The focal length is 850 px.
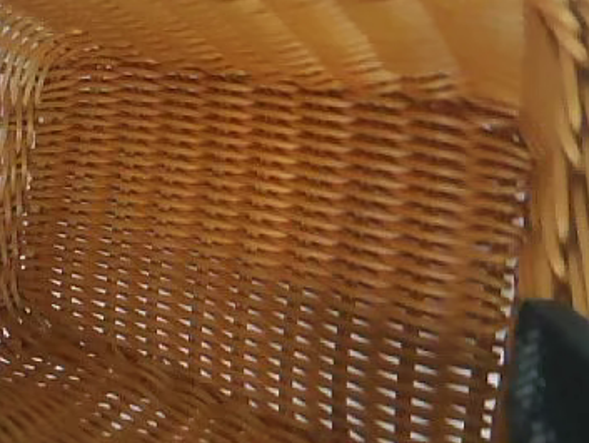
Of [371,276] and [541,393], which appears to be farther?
[371,276]

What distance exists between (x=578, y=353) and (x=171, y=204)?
288 millimetres

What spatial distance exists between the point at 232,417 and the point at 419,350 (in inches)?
3.15

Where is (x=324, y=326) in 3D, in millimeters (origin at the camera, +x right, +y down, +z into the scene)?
(11, 41, 341)

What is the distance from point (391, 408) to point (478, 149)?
0.100m

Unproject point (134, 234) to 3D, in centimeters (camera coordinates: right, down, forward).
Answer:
(-7.3, 0.6, 38.9)

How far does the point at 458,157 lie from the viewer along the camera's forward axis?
1.044ft

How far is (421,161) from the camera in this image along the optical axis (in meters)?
0.326

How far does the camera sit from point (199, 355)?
0.369 m

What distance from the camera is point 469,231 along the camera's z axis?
1.034ft

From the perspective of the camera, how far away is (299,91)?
1.141ft

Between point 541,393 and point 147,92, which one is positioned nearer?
point 541,393

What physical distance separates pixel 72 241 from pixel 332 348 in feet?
0.470

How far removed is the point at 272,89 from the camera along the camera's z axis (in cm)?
35.5

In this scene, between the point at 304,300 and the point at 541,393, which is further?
the point at 304,300

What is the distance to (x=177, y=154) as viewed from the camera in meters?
0.379

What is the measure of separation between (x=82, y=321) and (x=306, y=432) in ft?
0.402

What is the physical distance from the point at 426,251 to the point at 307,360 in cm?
6.5

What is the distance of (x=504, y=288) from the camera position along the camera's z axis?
1.012ft

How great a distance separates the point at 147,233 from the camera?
386 mm

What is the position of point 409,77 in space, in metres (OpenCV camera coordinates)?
(0.041, -0.052, 0.308)
